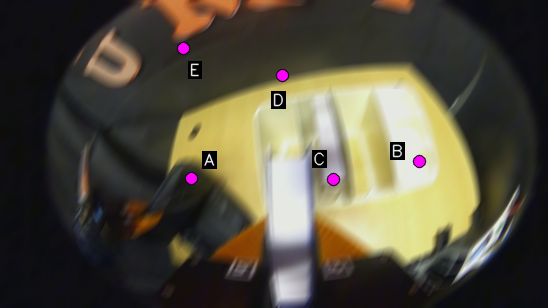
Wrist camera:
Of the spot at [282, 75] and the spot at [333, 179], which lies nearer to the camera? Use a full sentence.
For the spot at [282, 75] versus the spot at [333, 179], closer to the camera is the spot at [333, 179].

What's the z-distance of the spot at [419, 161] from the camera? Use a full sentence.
The camera is separated from the spot at [419, 161] by 21.3 cm.

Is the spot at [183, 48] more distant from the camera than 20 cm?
yes

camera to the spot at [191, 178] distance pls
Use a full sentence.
Looking through the camera, the spot at [191, 178] is about 46.5 cm away.

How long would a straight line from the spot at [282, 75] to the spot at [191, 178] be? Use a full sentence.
The spot at [282, 75] and the spot at [191, 178] are 50.2 cm apart.

